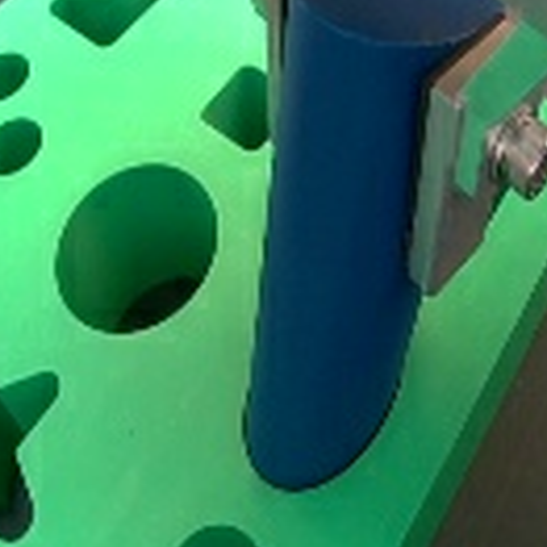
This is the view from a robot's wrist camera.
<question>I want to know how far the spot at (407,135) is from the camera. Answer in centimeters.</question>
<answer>12.1 cm</answer>
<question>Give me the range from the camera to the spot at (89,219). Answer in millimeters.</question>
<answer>232 mm</answer>
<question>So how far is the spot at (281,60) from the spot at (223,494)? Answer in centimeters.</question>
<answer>8.4 cm</answer>
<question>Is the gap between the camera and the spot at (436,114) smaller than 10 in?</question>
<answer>yep</answer>
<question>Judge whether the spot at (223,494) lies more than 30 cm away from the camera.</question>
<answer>nope</answer>
